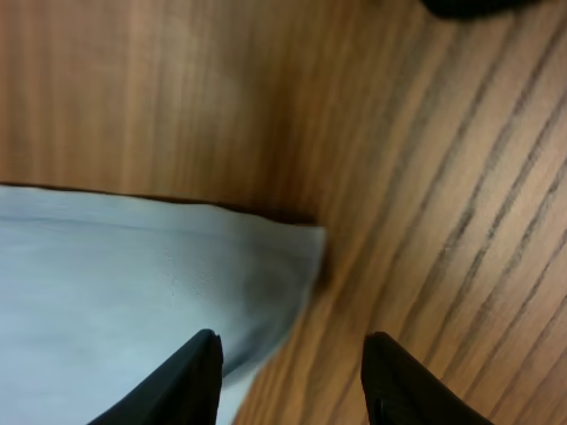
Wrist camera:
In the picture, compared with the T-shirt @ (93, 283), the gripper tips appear lower.
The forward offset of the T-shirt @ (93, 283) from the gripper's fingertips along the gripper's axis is 2.5 centimetres.
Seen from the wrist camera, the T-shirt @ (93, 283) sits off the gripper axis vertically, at 0.2 centimetres up.
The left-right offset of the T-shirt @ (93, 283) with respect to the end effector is 6.1 centimetres to the left.
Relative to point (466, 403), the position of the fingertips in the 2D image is higher.
